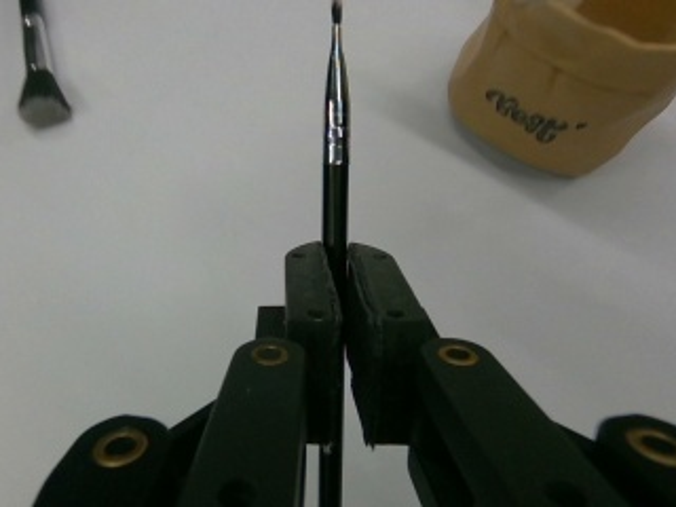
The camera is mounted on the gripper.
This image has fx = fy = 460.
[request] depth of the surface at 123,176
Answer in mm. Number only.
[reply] 223
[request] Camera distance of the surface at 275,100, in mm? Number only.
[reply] 237
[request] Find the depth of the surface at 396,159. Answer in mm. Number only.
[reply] 222
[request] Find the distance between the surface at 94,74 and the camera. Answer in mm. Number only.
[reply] 247
